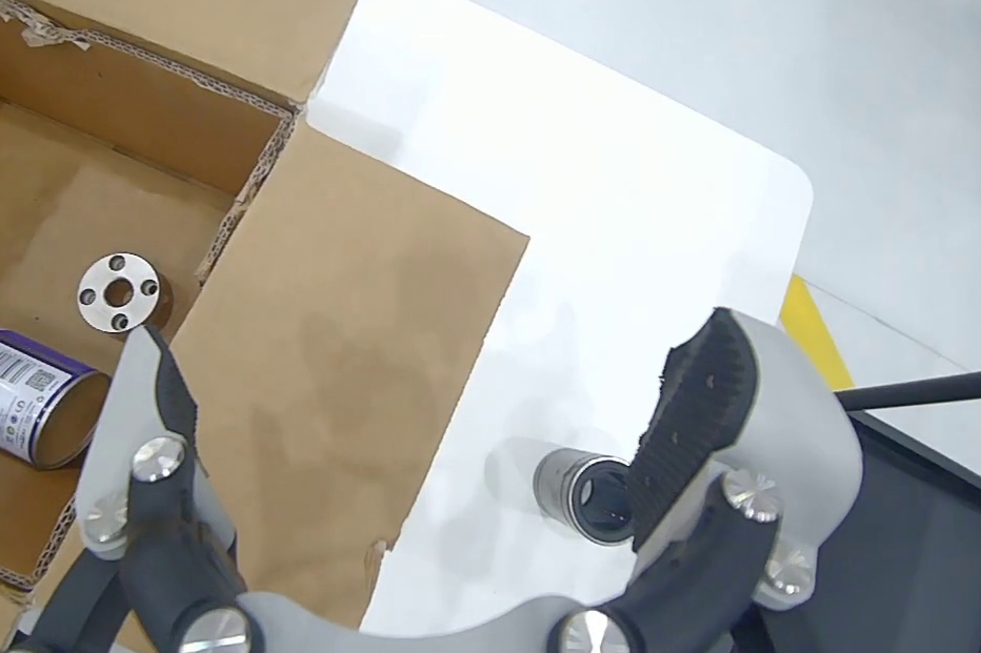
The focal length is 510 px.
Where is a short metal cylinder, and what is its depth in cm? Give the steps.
Pixel: (120, 293)
Endpoints: (77, 303), (167, 282)
Apparent span = sqrt((167 - 77)^2 + (303 - 282)^2) = 92 px
Actual span ≈ 6.5 cm
Distance from the camera = focal length * actual span / apparent span = 510 * 6.5 / 92 = 36.0 cm
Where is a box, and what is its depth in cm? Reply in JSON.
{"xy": [59, 39], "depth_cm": 24.3}
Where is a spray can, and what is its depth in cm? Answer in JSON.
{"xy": [17, 393], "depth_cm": 27.8}
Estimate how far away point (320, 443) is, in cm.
20.7
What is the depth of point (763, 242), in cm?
41.4
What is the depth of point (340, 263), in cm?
22.0
